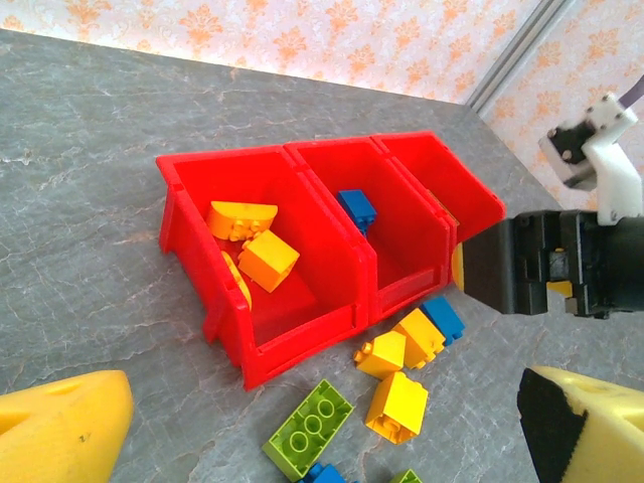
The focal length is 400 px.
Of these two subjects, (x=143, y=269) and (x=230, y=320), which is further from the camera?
(x=143, y=269)

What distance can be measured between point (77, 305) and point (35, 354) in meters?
0.04

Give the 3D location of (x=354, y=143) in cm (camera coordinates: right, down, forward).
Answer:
(3.9, -10.3, 41.3)

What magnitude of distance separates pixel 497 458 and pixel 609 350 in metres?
0.28

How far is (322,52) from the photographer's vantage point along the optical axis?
65.7cm

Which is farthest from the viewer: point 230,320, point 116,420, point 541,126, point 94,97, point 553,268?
point 541,126

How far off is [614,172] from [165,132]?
0.41 m

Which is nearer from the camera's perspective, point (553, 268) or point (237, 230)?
point (553, 268)

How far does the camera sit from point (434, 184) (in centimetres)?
52.0

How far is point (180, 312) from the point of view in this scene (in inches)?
12.34

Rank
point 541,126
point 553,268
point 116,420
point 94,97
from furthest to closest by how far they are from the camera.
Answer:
point 541,126 → point 94,97 → point 553,268 → point 116,420

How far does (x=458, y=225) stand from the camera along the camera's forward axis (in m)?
0.51

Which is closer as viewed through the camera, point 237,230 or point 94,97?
point 237,230

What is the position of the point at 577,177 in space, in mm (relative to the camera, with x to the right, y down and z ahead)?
(168, -42, 253)

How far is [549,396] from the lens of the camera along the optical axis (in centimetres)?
8.1

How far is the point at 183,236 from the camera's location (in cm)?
31.0

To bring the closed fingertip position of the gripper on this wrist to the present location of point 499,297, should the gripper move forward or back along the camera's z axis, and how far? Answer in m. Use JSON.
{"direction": "forward", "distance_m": 0.155}

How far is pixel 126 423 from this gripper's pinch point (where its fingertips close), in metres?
0.05

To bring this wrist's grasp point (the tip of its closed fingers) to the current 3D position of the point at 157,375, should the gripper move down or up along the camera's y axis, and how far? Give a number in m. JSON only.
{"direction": "down", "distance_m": 0.059}

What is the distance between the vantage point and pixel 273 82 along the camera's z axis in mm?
600

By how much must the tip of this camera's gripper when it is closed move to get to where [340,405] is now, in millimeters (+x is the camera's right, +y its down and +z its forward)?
(16, 87, 202)

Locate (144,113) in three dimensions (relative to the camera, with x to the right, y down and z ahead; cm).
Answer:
(-19.5, -14.6, 44.4)

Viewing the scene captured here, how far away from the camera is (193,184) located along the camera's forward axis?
1.055 ft

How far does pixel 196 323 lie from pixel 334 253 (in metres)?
0.12

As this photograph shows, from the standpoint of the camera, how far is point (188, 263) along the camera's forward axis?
1.059ft

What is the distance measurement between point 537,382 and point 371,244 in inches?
14.40

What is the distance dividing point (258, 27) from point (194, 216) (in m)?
0.43
